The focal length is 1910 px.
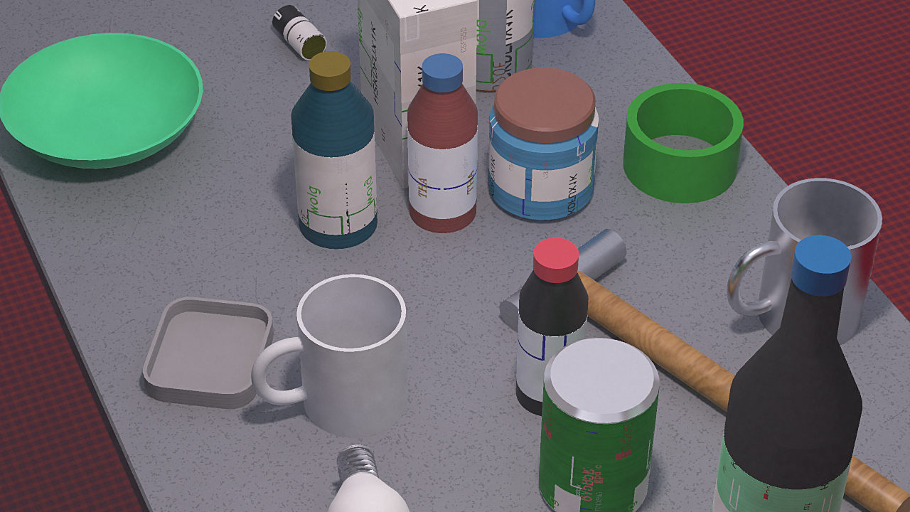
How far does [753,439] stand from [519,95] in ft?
1.461

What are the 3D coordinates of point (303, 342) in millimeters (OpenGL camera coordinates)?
(-102, -58, -1285)

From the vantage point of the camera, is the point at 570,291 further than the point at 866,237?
No

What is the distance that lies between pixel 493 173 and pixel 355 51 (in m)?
0.230

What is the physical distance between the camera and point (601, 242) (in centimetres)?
143.2

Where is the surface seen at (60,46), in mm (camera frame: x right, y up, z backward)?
(-329, 174, -1588)

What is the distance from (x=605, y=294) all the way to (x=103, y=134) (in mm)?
447

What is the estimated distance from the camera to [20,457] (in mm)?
2224

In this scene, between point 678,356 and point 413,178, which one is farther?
point 413,178

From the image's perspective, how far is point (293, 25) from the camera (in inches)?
64.16

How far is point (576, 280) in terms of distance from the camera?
4.174 ft

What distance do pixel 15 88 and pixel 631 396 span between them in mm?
629

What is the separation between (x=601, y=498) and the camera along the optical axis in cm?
124.6

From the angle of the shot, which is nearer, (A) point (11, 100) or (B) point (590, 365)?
(B) point (590, 365)

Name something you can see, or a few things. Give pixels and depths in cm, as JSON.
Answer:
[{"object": "mug", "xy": [803, 220], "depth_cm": 139.8}]

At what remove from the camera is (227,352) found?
1380 mm

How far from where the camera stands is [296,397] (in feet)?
4.335

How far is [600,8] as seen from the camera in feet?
5.544
